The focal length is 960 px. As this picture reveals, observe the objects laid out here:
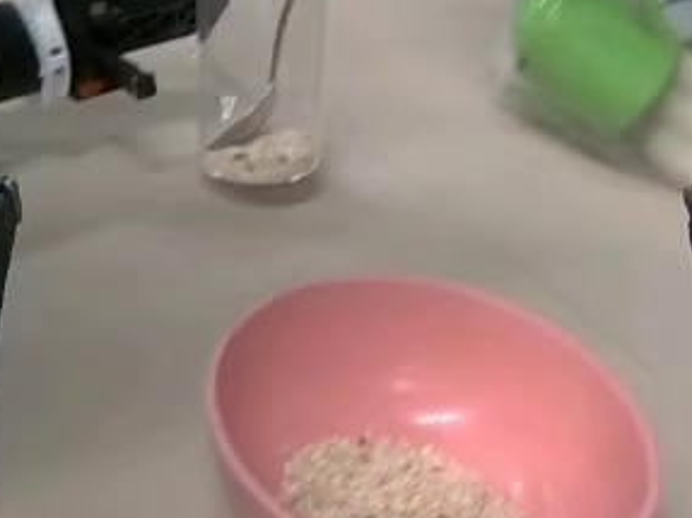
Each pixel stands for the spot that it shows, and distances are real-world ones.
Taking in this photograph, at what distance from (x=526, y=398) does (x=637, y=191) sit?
25.8cm

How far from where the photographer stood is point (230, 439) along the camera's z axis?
0.28 m

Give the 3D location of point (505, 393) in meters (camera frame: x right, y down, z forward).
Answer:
(0.051, 0.043, 0.323)

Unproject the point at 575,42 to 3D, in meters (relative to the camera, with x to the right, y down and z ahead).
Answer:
(0.125, -0.119, 0.519)

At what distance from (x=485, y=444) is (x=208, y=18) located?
0.776ft

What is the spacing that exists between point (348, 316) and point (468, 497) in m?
0.07

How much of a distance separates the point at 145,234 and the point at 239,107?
7.9 cm

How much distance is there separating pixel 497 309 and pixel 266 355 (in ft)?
0.26

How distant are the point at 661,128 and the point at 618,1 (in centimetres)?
7.8

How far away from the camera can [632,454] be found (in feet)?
0.95

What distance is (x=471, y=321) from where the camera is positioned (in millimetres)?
327

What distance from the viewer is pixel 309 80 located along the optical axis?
46.6 centimetres

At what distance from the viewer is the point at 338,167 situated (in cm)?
51.2

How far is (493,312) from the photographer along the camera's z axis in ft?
1.06

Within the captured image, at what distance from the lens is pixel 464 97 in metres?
0.62

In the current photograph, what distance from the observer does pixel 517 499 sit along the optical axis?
1.007ft

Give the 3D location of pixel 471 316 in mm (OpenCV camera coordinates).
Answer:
(42, 18, 326)

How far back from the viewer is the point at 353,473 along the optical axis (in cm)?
31.0
